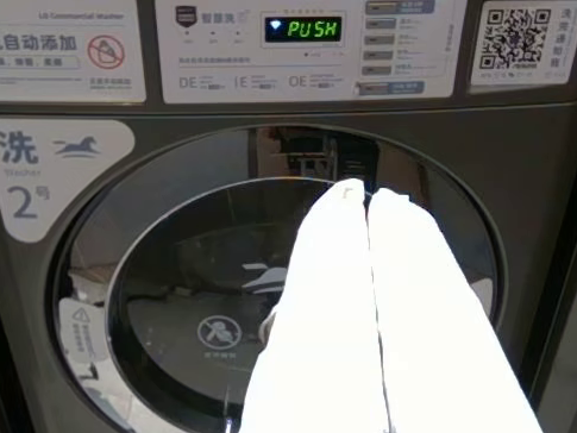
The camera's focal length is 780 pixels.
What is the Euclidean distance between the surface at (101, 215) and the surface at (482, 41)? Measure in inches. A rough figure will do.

17 inches.

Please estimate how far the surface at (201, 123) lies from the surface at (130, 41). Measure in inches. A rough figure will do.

4 inches.

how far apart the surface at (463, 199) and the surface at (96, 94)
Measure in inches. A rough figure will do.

16 inches.

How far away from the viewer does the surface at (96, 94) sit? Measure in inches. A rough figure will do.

29 inches.

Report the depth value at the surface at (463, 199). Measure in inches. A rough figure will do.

34 inches.

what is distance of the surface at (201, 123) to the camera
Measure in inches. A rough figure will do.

30 inches.

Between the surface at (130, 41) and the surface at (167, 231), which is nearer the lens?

The surface at (130, 41).

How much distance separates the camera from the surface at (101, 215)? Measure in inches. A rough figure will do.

33 inches.

